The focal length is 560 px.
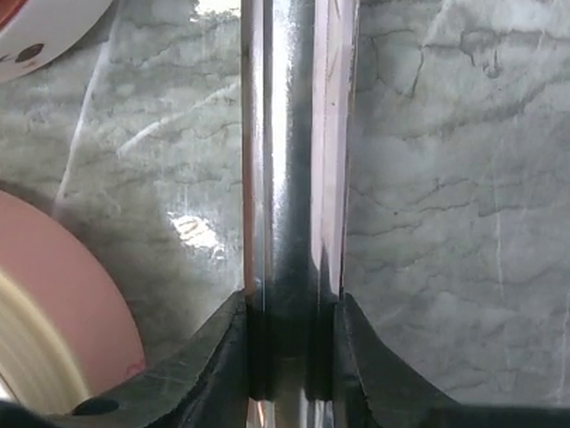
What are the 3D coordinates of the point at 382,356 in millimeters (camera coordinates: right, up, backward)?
(17, -25, -96)

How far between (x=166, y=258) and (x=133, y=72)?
0.165ft

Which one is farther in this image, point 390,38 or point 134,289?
point 134,289

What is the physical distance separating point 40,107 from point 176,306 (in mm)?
65

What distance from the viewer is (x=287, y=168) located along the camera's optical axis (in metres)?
0.118

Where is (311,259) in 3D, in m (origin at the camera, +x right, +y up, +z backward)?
(0.006, -0.010, -0.125)

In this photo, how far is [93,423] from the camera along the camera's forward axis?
66 mm

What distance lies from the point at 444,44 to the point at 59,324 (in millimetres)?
110

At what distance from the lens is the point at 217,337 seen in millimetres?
108

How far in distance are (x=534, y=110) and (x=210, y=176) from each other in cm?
8.5

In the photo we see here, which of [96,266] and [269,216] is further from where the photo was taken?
[96,266]

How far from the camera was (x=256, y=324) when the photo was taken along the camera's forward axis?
0.427 feet

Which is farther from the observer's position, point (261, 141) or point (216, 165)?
point (216, 165)

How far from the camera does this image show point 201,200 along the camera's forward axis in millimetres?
152

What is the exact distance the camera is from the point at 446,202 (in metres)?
0.145

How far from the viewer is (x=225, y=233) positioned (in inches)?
6.03

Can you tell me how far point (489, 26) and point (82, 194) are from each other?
0.377 feet

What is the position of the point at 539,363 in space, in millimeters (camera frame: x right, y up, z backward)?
(72, -43, -152)

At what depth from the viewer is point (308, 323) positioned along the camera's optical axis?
12.8 cm

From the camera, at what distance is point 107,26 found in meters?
0.145
